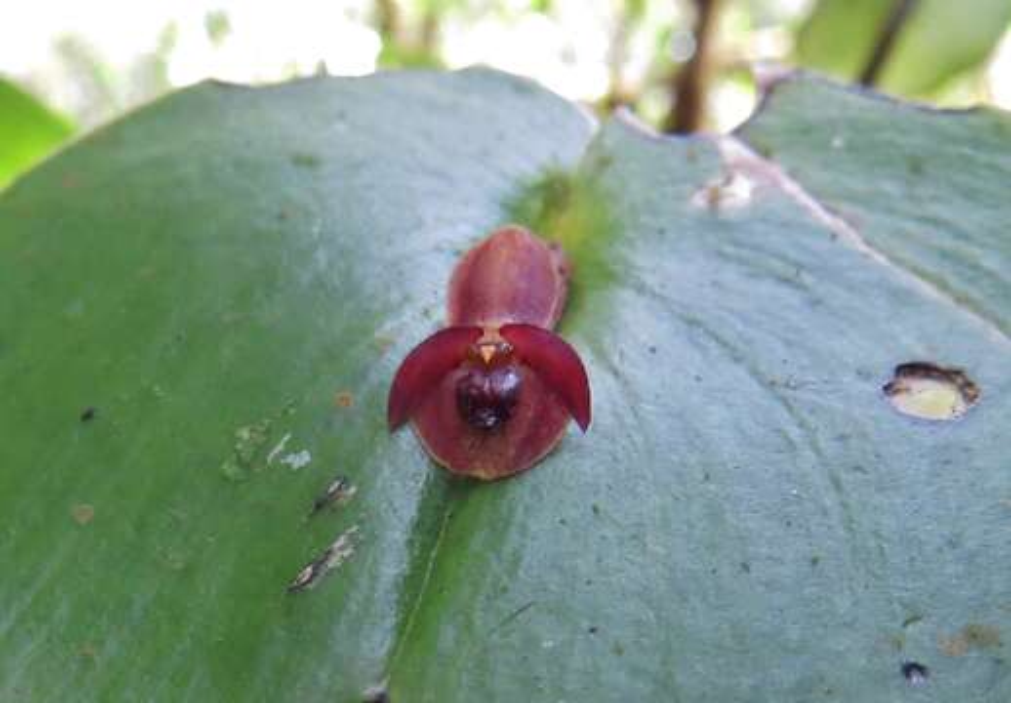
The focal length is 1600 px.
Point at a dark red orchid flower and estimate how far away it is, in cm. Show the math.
Pixel: (496, 364)
Edge pixels: (465, 473), (529, 233)
Span in the image = √((529 − 465)² + (473 − 233)²) = 248 px
Real span ≈ 1.6 cm
Depth = focal length × real span / span in the image = 1600 × 1.6 / 248 = 10.3 cm
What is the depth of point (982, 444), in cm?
9.4
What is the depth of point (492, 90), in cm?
13.0
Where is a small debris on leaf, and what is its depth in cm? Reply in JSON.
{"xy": [324, 563], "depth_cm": 9.4}
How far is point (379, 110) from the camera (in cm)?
12.4
